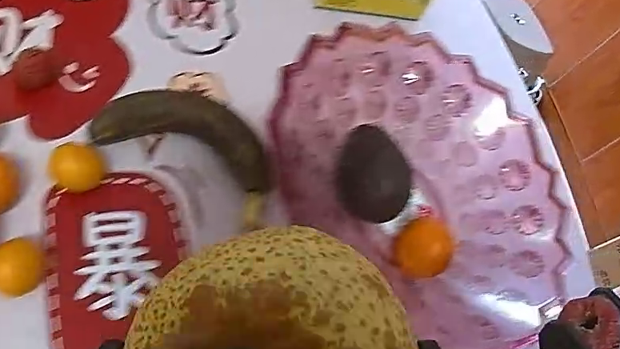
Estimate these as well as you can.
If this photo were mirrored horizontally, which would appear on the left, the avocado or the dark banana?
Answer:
the avocado
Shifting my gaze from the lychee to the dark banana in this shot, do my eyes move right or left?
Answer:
right
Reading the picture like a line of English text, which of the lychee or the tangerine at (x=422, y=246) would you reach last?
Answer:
the tangerine
